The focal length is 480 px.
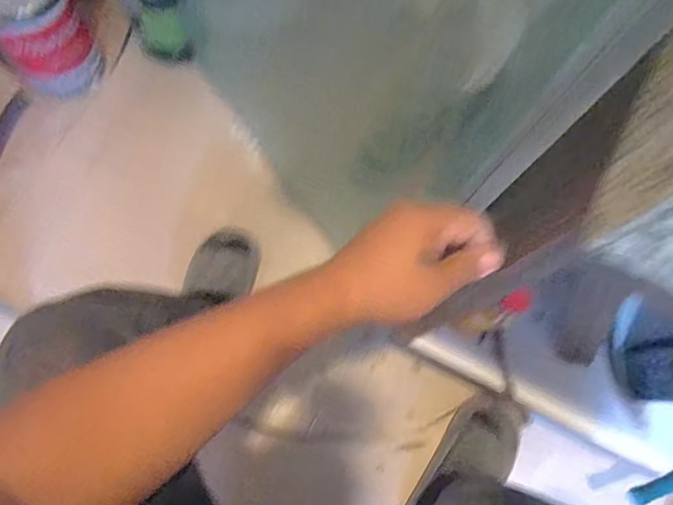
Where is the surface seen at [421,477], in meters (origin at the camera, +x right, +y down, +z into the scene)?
(0.146, 0.390, 0.798)

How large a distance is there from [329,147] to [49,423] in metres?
0.805

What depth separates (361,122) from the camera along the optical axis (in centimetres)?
95.6

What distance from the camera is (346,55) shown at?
934 millimetres

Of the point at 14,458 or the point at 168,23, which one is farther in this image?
the point at 168,23

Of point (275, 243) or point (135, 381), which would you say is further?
point (275, 243)

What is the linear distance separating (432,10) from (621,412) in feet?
2.274

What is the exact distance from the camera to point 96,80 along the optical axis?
38.67 inches

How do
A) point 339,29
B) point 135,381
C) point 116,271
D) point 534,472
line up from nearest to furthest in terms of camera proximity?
point 135,381, point 534,472, point 339,29, point 116,271

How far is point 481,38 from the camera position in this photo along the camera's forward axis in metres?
0.872

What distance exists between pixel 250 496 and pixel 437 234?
24.29 inches

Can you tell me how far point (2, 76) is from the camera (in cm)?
95.9

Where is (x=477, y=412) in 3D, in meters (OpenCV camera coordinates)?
(0.240, 0.277, 0.808)

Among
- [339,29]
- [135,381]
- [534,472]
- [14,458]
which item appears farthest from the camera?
[339,29]

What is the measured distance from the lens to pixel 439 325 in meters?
0.709

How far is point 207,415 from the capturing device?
0.975ft

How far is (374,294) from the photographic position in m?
0.323

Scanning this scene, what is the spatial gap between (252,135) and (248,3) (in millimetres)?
231

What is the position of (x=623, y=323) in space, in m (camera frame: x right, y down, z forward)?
(0.412, 0.107, 0.711)

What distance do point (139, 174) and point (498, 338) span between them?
76.4 centimetres

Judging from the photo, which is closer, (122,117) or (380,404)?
(380,404)

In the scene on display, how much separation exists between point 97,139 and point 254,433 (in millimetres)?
663

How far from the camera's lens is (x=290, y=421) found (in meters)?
0.795
